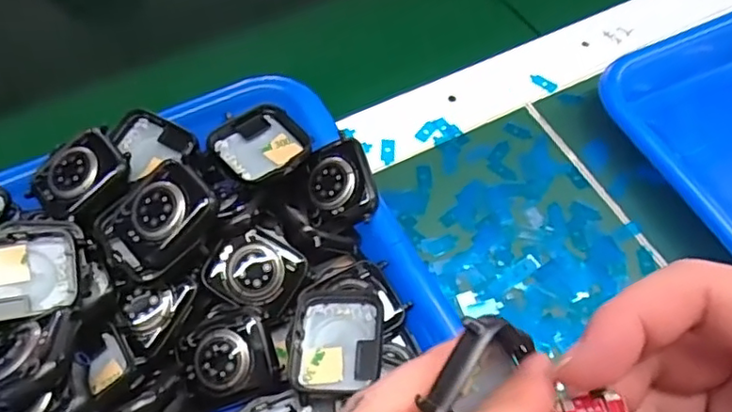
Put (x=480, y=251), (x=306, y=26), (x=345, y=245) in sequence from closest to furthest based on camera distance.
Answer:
(x=345, y=245) < (x=480, y=251) < (x=306, y=26)

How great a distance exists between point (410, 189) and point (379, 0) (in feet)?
2.650

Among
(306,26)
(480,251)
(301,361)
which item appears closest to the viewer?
(301,361)

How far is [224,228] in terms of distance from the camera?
270mm

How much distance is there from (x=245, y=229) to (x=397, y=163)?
100 mm

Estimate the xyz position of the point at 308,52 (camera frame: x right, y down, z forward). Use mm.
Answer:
(-107, -286, 1113)

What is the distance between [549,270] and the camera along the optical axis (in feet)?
0.991

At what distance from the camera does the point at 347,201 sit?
280 mm

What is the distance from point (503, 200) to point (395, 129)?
74 millimetres

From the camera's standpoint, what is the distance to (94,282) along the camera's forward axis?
25.9 cm

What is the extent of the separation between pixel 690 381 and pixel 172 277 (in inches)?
7.98

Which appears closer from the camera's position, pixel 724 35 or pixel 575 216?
pixel 575 216

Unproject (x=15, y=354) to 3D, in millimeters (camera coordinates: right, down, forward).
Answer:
(-128, 54, 219)

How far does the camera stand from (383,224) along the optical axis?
0.923ft

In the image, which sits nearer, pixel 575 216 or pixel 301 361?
pixel 301 361

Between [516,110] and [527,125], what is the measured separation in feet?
0.039

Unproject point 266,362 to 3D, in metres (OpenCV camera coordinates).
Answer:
(-0.042, 0.066, 0.252)

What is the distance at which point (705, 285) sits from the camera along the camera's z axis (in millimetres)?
152

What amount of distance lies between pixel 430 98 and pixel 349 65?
2.551 feet

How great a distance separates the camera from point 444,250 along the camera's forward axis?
306 millimetres

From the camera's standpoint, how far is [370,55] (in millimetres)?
1090

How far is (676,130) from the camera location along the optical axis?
336 millimetres

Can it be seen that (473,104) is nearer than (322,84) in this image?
Yes
